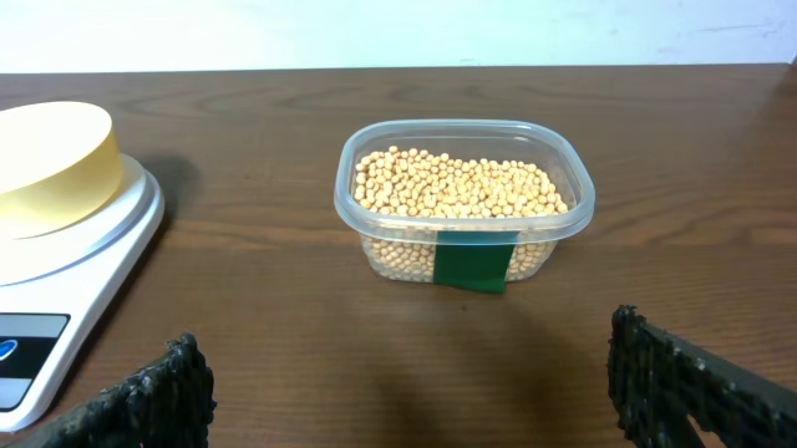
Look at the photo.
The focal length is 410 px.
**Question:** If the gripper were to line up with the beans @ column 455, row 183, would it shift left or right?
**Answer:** To bring the tool in line with the beans @ column 455, row 183, nudge it right.

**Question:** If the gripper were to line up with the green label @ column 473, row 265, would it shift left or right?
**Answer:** To bring the tool in line with the green label @ column 473, row 265, nudge it right.

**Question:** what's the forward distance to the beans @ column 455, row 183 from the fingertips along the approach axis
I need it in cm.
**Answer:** Measured along the approach axis, the fingertips are short of the beans @ column 455, row 183 by 20.0 cm.

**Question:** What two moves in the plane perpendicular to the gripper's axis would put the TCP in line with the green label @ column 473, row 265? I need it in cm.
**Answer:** The in-plane displacement from the gripper axis to the green label @ column 473, row 265 amounts to 4.9 cm to the right and 6.1 cm down.

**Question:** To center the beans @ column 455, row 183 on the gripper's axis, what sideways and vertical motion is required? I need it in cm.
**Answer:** In the gripper's own frame, pointing the fingers straight at the beans @ column 455, row 183 calls for a shift of 4.1 cm to the right and 2.3 cm down.

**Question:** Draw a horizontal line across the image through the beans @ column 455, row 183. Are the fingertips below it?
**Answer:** Yes.

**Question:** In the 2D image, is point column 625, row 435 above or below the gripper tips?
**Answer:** In the 2D image, point column 625, row 435 is below the gripper tips.

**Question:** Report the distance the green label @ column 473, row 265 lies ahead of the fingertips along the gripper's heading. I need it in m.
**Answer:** Counting only the direction the gripper points, the green label @ column 473, row 265 is ahead of the jaw tips by 0.151 m.

